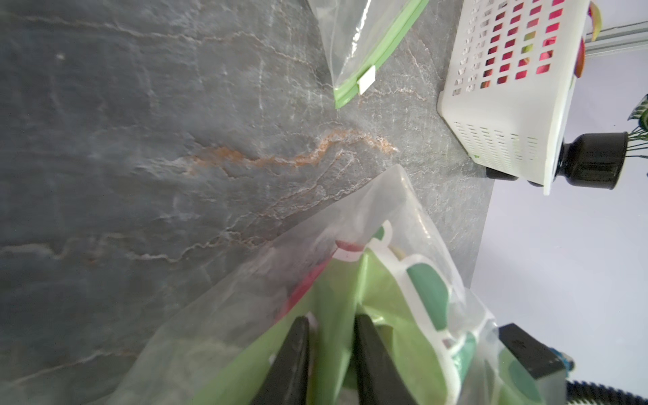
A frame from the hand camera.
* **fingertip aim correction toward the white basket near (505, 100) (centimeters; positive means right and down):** 15.9, -7.0
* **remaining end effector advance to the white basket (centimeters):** 15.7
